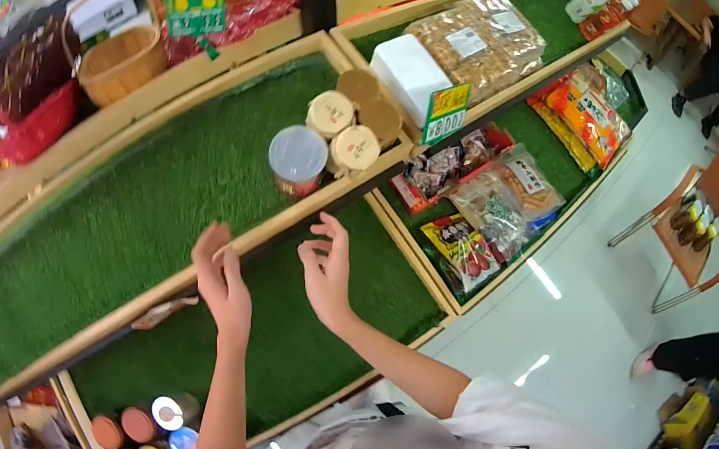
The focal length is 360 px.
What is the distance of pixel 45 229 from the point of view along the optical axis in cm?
53.9

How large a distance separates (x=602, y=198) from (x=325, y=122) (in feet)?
6.53

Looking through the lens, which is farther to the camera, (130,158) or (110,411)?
(110,411)

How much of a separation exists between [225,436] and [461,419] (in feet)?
1.01

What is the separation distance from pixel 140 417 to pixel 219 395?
507 mm

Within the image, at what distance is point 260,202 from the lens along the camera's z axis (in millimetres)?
634

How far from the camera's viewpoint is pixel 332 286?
0.50 meters

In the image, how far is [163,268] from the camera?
0.58 m

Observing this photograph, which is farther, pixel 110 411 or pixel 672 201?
pixel 672 201

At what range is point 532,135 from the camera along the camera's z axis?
1196 millimetres

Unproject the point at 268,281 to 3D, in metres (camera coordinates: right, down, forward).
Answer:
(-0.211, 0.136, 0.828)

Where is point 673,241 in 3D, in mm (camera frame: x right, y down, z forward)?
(1676, 120, 1381)

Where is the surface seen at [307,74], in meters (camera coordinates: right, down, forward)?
(-0.105, -0.311, 0.704)

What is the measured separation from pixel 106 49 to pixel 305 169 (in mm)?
748

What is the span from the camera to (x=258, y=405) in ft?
2.79

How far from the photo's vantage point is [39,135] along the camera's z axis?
1.688ft

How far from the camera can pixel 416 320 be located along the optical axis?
0.96 m

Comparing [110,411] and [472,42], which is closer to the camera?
[472,42]

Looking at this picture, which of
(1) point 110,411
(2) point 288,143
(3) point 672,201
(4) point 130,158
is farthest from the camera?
(3) point 672,201

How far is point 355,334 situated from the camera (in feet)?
1.65

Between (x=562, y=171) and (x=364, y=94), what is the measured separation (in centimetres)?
96.2

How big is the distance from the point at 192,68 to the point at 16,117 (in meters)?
0.41

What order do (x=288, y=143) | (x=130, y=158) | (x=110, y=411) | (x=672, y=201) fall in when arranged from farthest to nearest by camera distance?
(x=672, y=201) → (x=110, y=411) → (x=130, y=158) → (x=288, y=143)
